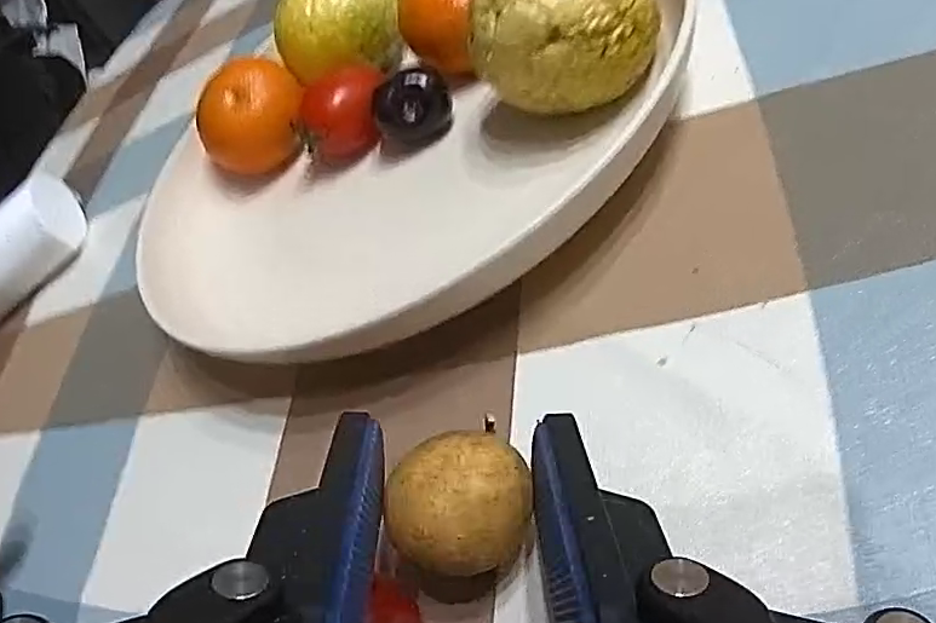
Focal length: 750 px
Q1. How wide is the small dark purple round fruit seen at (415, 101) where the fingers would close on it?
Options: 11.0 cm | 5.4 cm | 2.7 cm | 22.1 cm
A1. 2.7 cm

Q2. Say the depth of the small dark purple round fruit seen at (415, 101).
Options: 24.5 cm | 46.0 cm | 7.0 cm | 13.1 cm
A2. 24.5 cm

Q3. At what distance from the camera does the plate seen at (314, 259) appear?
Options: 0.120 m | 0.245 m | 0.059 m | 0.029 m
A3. 0.245 m

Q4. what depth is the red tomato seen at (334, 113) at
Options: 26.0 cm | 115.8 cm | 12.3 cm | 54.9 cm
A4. 26.0 cm

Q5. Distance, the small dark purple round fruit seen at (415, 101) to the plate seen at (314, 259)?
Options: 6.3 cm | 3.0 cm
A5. 6.3 cm

